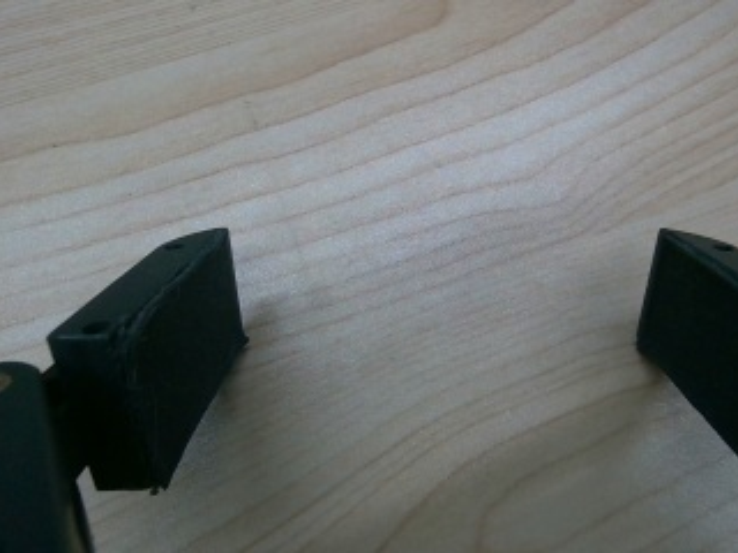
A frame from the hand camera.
The spot at pixel [393, 65] or the spot at pixel [365, 369], farther from camera?

The spot at pixel [393, 65]

What's the distance to the spot at pixel [141, 438] from the camera position? Answer in centimeters.

Approximately 6.9 centimeters

Of the spot at pixel [10, 392] and the spot at pixel [321, 183], which is a longer way from the camera?

The spot at pixel [321, 183]

Estimate how far the spot at pixel [393, 65] lies from the spot at pixel [141, 438] in the physical scene. Answer in centimeters.

Approximately 11.0 centimeters

How far is the spot at pixel [204, 162] from me, looking through this camera? Answer in centimeters.

Approximately 12.7 centimeters

What's the camera's distance to the spot at pixel [582, 86]? Answer in centimeters.

Approximately 13.0 centimeters

